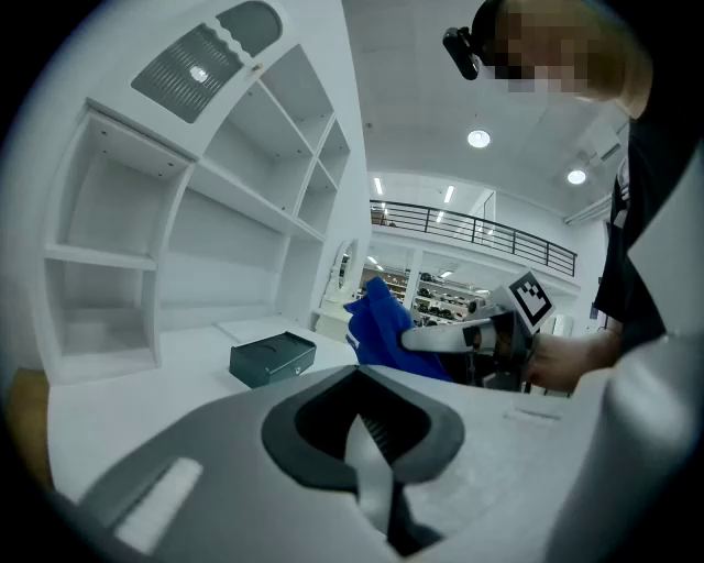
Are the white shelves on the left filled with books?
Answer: No, they're empty.
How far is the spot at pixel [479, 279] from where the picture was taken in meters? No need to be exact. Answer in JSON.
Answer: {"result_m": 4.01}
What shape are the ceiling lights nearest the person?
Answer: Round
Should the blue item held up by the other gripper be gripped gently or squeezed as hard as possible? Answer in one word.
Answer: Gently
